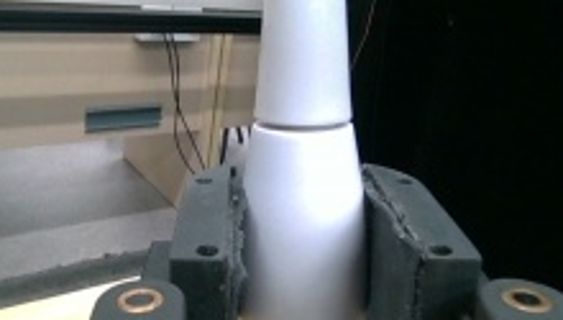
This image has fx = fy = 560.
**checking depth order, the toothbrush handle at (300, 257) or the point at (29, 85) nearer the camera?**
The nearer one is the toothbrush handle at (300, 257).

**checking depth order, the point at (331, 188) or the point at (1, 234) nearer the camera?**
The nearer one is the point at (331, 188).

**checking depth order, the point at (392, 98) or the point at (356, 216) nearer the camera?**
The nearer one is the point at (356, 216).

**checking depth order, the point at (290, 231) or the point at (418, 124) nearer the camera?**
The nearer one is the point at (290, 231).

